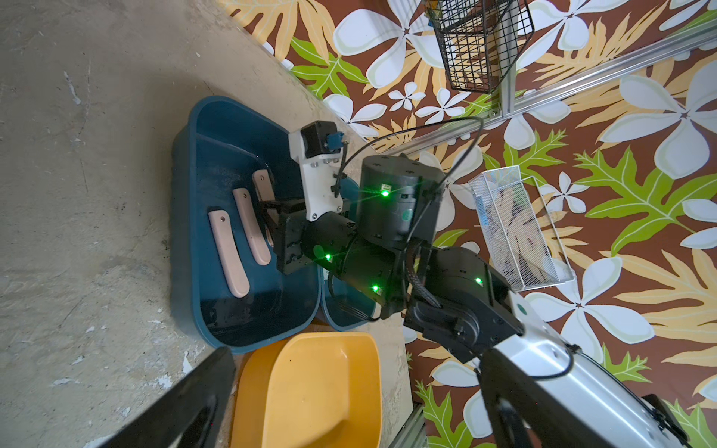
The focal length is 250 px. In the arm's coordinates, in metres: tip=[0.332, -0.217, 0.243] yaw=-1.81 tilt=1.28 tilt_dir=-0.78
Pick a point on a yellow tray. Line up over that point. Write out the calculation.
Yellow tray: pixel (310, 385)
Spot straight below the gripper: (105, 366)
Gap right in the image ≈ 0.245 m
Gap up in the image ≈ -0.023 m
Image right, in the arm's axes = (cos(yaw), sin(yaw)) = (cos(-1.81), sin(-1.81)) = (-0.237, -0.972)
Image up, in the arm's axes = (-sin(yaw), cos(yaw)) = (0.972, -0.237)
Move = gap right × image right + gap up × image up = 0.245 × (-0.237, -0.972) + (-0.023) × (0.972, -0.237) = (-0.080, -0.233) m
Goal = tip + move = (0.332, -0.217) + (-0.080, -0.233) = (0.252, -0.450) m
Distance to move = √((-0.080)² + (-0.233)²) = 0.246 m
Already lined up (within 0.02 m)? 0.246 ≥ 0.02, so no
